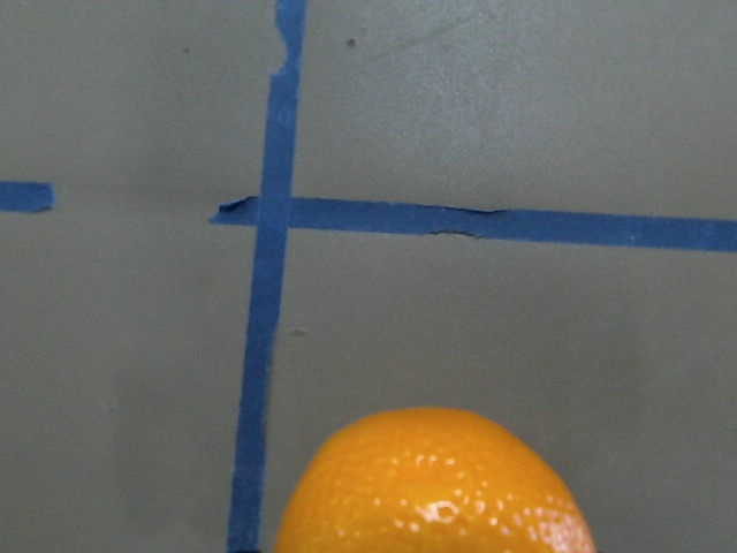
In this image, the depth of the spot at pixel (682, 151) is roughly 172 mm.
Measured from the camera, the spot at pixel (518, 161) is 173 mm away.
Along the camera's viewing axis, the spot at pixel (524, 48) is 177 mm out.
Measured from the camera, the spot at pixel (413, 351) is 169 mm away.
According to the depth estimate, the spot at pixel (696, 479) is 162 mm from the camera.
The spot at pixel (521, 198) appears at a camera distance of 172 mm.
